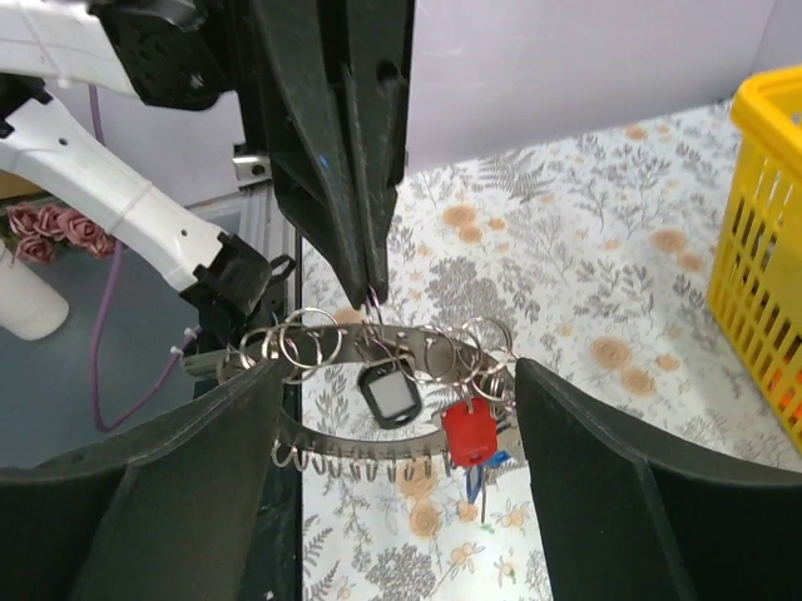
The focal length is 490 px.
Suppose the image is mirrored so that its top and bottom trade places. Is the white bottle at <34, 309> then on the left or right side?
left
Suppose someone stood far beyond both objects, looking straight back toward the camera. Which would be nearer to them, the white bottle at <34, 309> or the red key at <469, 431>?
the white bottle
Which of the red key at <469, 431> or the white bottle at <34, 309> survives longer if the picture is cropped upward from its bottom?
the white bottle
After a 180-degree roll of the camera about its lens axis, is the white bottle at <34, 309> pictured to the left or right of the red key at <469, 431>?
right
Were both items moved onto the same ray from the camera without changing their distances, which would be the occluder, the white bottle at <34, 309> or the red key at <469, 431>?
the red key
With y measured upward from the image's bottom edge, which of the white bottle at <34, 309> or the red key at <469, 431> comes first when sorting by y ascending?
the red key
